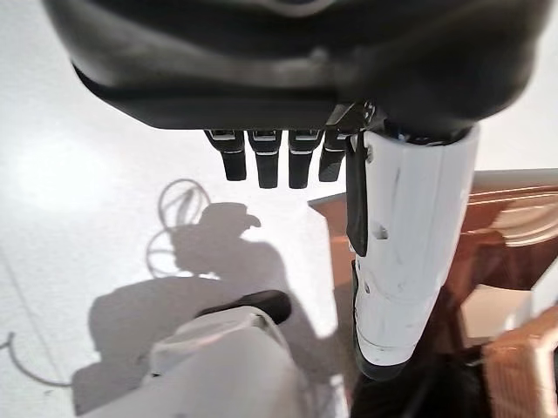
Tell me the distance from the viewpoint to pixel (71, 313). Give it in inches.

17.9

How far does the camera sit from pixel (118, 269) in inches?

19.1

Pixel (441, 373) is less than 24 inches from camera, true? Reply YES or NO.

YES.

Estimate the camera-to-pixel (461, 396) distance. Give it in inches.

10.3

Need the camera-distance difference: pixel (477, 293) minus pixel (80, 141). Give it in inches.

3.3

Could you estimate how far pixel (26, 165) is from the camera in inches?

19.3

